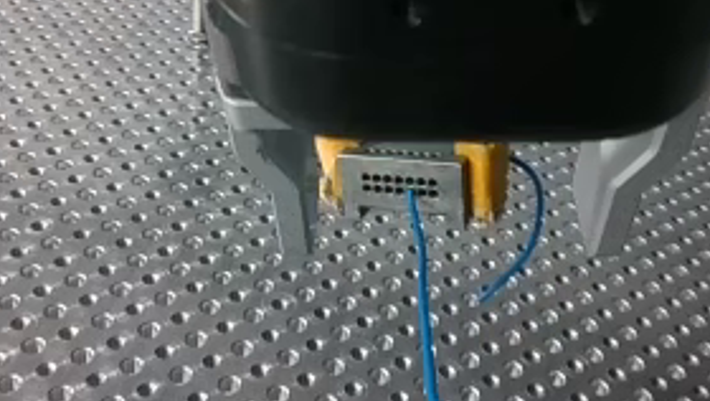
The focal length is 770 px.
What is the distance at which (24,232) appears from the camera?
1.223 feet

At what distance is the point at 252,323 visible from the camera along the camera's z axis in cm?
34.9

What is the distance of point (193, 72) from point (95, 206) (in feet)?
0.51

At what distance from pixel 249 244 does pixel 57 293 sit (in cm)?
9.2

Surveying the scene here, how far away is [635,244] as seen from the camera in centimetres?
44.5

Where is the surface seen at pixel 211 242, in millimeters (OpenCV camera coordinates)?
(-71, 21, 388)

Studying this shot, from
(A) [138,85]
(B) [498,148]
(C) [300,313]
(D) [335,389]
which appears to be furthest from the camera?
(A) [138,85]

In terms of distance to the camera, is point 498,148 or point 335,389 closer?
point 498,148

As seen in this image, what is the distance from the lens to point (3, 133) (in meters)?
0.44

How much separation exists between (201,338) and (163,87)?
216 millimetres

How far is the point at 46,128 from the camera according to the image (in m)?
0.44

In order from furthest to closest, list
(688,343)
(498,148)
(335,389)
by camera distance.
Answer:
(688,343)
(335,389)
(498,148)

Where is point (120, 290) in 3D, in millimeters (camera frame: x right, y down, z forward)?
(-106, 41, 357)

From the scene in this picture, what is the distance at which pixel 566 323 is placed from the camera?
0.38 meters

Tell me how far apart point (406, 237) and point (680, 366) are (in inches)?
5.94

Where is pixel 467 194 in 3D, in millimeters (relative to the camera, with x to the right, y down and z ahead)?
(38, -2, 256)

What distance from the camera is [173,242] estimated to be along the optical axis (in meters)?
0.38

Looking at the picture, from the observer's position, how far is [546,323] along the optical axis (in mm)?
379

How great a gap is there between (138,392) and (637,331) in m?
0.24

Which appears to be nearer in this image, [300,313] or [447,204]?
[447,204]

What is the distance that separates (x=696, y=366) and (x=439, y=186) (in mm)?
200

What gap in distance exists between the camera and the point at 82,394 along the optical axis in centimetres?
30.6

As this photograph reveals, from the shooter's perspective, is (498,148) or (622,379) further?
(622,379)
